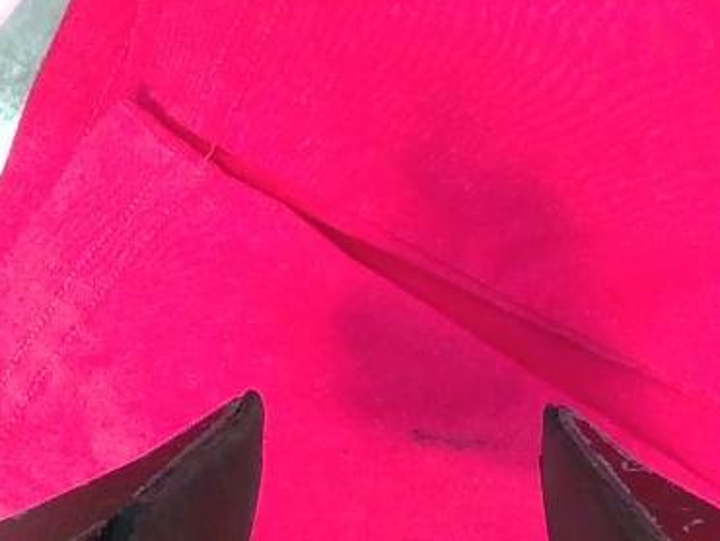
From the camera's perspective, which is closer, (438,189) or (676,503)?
(676,503)

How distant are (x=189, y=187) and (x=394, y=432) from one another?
0.08 m

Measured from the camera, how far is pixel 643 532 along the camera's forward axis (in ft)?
0.26

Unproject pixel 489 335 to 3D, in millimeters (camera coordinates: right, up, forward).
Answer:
(33, -17, 193)

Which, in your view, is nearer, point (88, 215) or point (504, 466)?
point (88, 215)

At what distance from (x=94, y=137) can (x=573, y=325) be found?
123mm

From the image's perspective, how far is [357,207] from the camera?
0.603 ft

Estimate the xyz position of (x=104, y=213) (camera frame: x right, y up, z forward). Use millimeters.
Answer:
(-58, 13, 180)

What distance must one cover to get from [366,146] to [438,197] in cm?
2.1

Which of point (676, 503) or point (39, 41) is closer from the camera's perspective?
point (676, 503)

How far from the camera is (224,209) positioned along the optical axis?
0.595ft

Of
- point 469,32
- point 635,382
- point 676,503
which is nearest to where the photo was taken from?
point 676,503

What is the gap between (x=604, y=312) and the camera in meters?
0.19

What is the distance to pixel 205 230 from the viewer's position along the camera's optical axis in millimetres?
183

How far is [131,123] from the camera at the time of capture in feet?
0.57

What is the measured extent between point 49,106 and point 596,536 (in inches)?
5.72

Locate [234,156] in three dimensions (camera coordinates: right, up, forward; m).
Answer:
(-0.028, 0.025, 0.178)

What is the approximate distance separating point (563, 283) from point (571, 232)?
0.01m

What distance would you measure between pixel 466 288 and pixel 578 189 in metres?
0.04

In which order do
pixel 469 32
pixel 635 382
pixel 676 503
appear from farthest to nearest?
pixel 635 382 → pixel 469 32 → pixel 676 503

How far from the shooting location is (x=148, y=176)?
178 mm

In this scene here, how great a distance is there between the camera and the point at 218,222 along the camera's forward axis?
0.18 m

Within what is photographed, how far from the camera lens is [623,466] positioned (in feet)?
0.34
